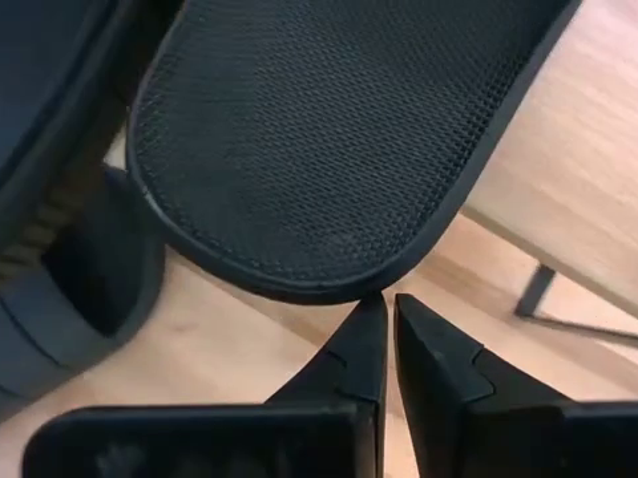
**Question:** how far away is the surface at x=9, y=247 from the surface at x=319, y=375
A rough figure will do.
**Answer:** 4 inches

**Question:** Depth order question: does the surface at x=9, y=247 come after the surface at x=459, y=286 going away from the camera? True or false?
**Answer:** False

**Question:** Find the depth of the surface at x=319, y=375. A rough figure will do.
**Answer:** 3 inches

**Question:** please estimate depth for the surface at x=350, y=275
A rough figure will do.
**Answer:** 3 inches

